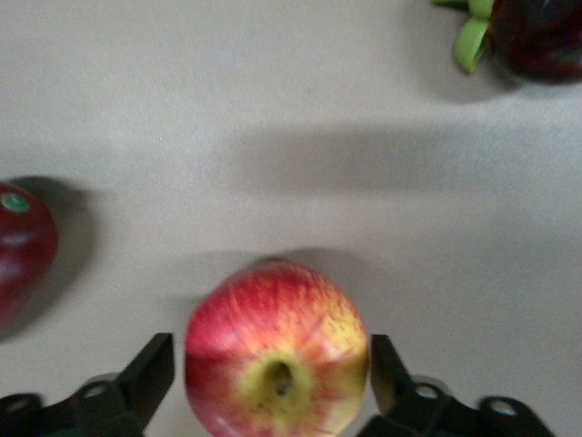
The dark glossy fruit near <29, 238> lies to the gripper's left.
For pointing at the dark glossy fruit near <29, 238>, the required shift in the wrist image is up.
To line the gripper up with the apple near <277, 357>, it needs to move 5 mm right.
